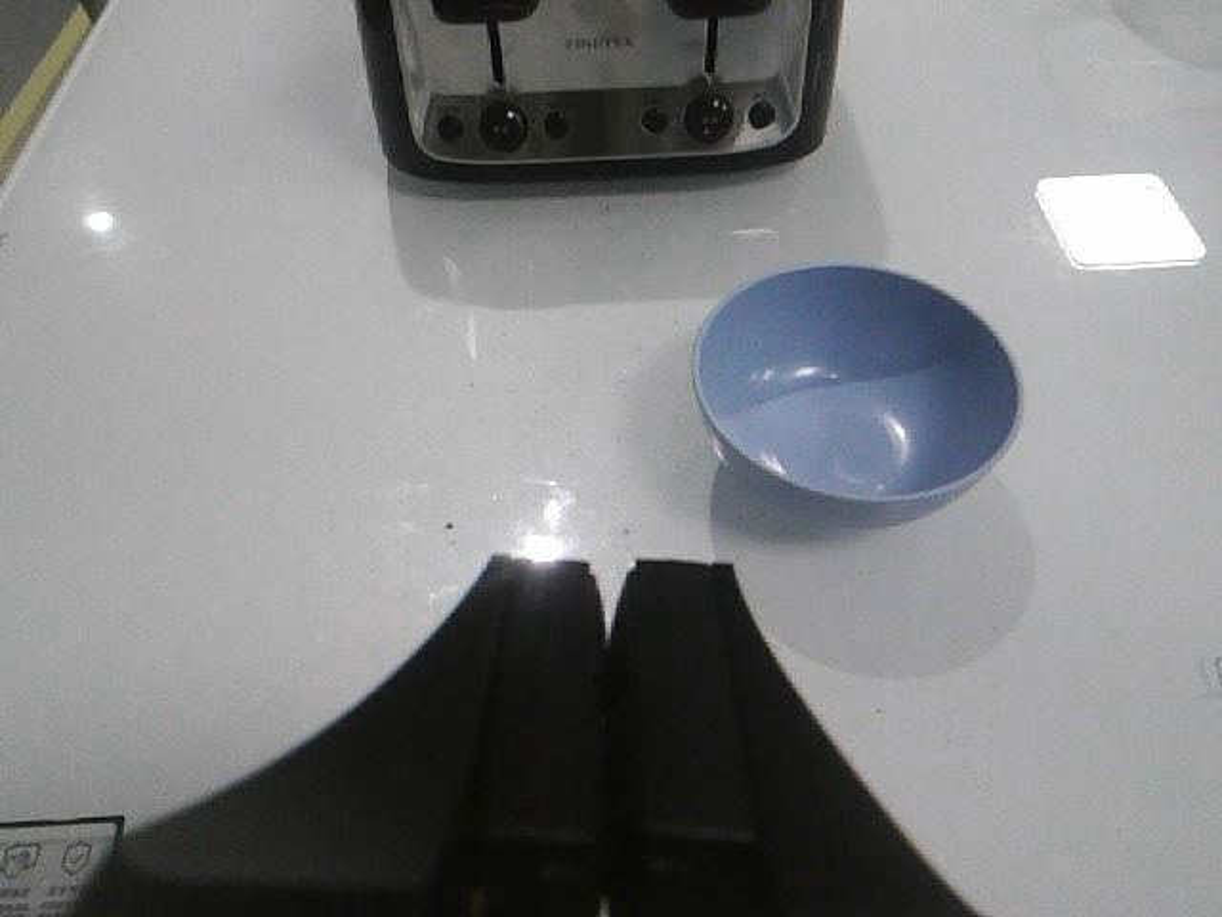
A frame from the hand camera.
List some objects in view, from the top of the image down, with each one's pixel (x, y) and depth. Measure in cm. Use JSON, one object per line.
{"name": "black silver toaster", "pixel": [461, 88], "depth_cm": 51.6}
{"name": "blue bowl", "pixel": [860, 396], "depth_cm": 44.8}

